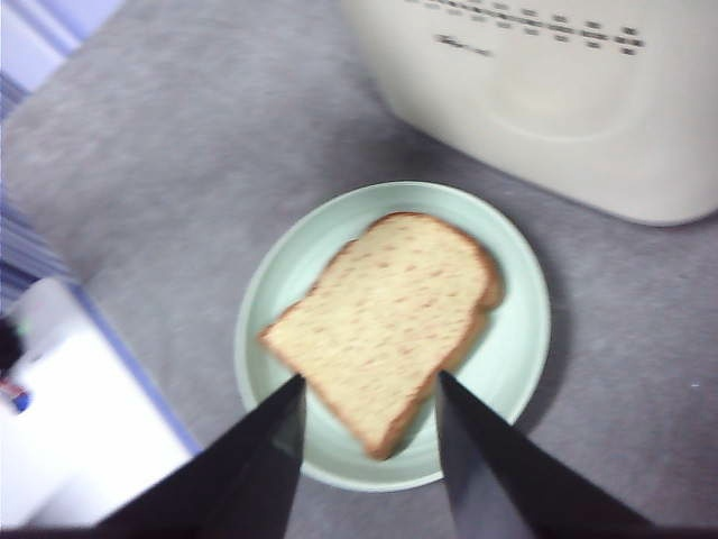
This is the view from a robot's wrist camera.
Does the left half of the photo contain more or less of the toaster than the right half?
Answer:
less
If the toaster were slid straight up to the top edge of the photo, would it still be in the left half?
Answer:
no
